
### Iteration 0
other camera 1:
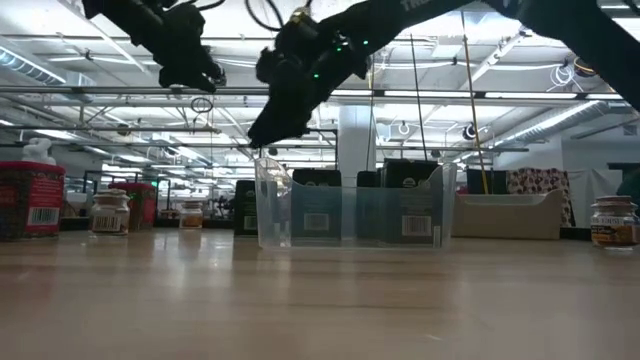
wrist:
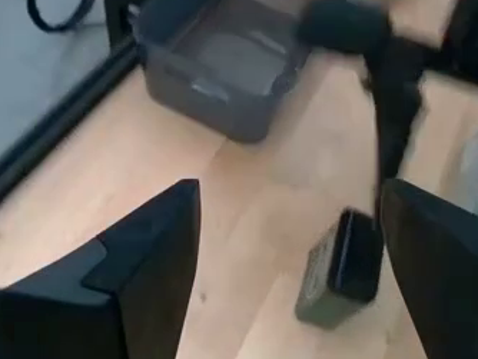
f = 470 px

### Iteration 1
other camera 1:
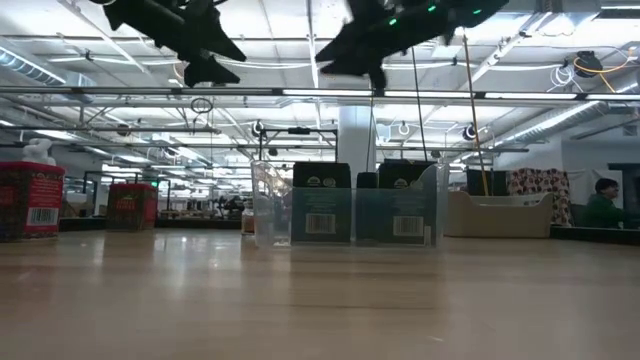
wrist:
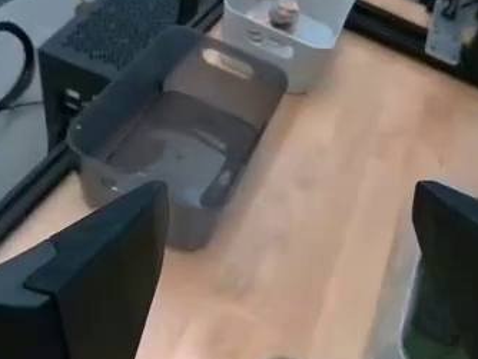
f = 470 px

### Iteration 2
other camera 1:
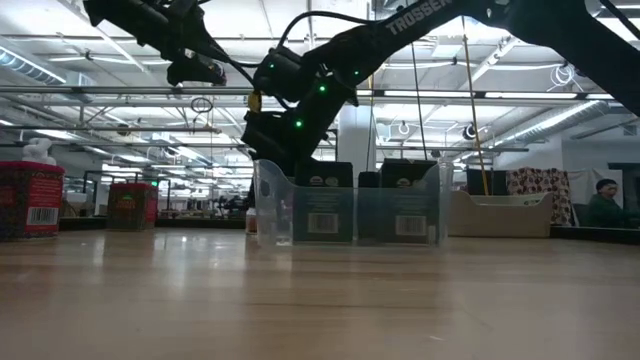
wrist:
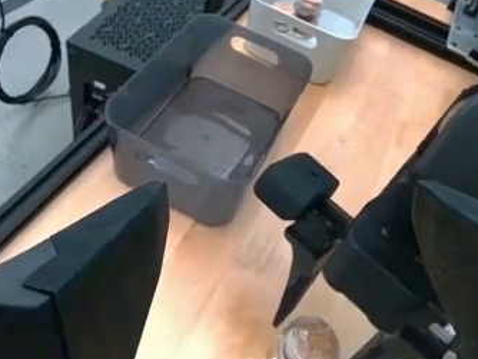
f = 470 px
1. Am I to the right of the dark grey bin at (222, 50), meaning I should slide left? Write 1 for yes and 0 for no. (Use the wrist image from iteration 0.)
1
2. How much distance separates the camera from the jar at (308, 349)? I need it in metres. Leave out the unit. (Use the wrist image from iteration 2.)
0.320
